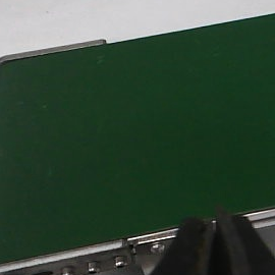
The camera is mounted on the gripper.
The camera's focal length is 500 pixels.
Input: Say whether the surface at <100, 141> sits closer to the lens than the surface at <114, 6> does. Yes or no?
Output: yes
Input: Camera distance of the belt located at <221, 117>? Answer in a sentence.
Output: From where the picture was taken, the belt located at <221, 117> is about 31.0 cm away.
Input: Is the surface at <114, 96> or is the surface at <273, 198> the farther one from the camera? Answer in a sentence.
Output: In this photo, of the surface at <114, 96> and the surface at <273, 198>, the more distant one is the surface at <114, 96>.
